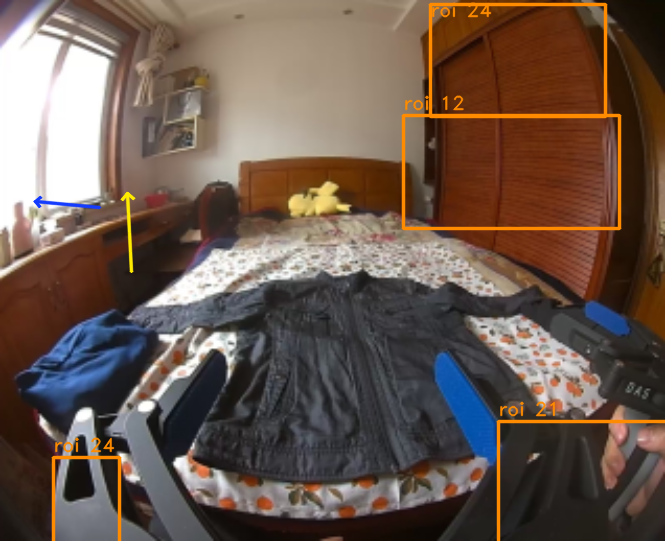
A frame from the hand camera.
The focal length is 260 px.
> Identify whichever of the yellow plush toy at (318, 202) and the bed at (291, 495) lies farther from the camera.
yellow plush toy
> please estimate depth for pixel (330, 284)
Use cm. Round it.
83
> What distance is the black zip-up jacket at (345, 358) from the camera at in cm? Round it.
48
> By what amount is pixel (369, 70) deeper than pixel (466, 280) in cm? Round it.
90
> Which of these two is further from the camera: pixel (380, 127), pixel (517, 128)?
pixel (380, 127)
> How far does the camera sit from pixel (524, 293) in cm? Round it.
62
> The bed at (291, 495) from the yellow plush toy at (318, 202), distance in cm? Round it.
185
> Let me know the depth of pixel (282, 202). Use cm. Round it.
200
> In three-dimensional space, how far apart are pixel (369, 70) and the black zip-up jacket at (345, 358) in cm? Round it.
244
